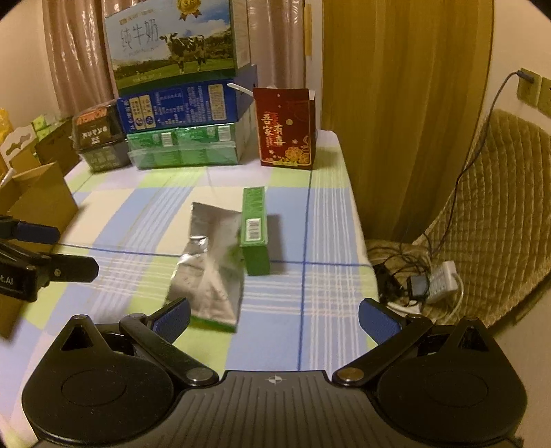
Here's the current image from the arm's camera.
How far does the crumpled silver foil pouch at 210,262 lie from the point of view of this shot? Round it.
roughly 28 cm

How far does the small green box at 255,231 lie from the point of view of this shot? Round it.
roughly 30 cm

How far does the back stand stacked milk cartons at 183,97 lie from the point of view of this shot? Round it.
roughly 43 cm

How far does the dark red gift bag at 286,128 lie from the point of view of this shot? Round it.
roughly 43 cm

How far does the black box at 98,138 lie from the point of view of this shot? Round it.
roughly 49 cm

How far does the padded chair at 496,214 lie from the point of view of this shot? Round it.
roughly 45 cm

